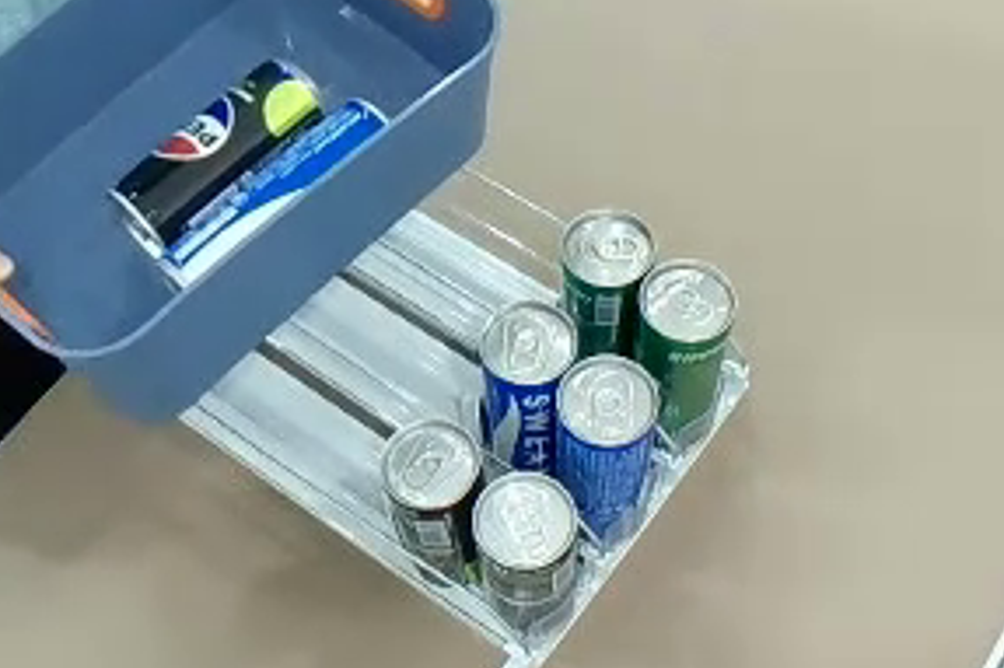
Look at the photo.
depth at the dark can at (683, 327) - 0.649m.
grip width for the dark can at (683, 327) - 0.046m.
the blue can at (606, 403) distance to camera - 0.628m.
required jaw opening for the blue can at (606, 403) - 0.049m.
